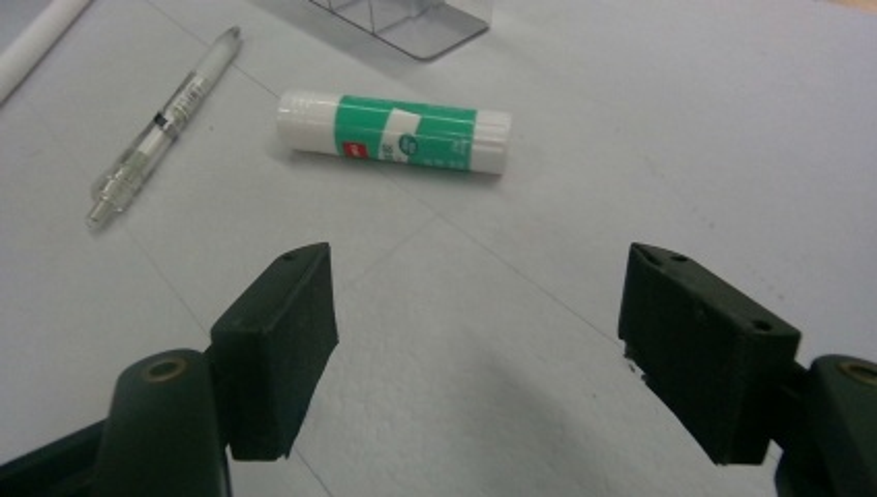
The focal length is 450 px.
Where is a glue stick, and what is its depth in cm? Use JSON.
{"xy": [427, 135], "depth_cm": 17.9}
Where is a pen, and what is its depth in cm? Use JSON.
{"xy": [116, 187], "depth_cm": 18.2}
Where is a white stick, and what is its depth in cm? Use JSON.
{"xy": [44, 32], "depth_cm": 25.5}
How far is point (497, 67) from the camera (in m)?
0.242
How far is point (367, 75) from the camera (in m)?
0.239
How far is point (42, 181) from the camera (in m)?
0.195
